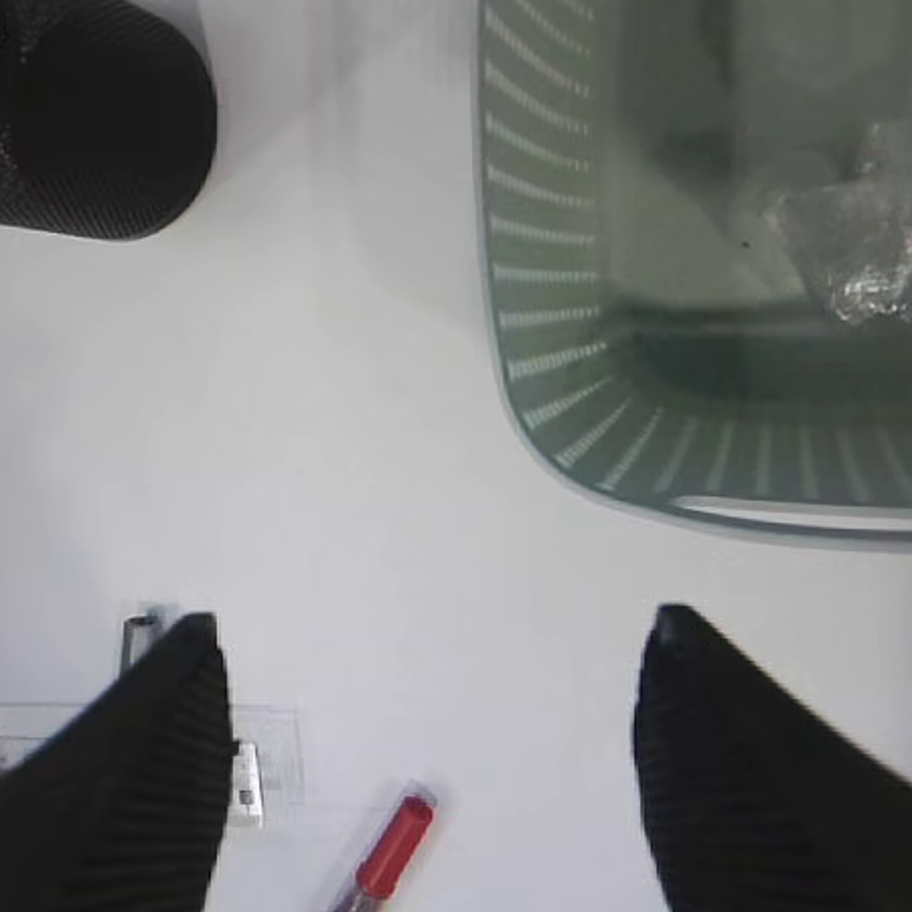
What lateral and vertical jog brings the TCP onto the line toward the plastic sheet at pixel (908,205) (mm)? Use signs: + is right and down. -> 121, -21
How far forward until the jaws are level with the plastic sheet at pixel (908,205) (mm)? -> 142
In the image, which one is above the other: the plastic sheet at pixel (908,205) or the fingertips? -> the plastic sheet at pixel (908,205)
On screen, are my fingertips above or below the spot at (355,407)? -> below
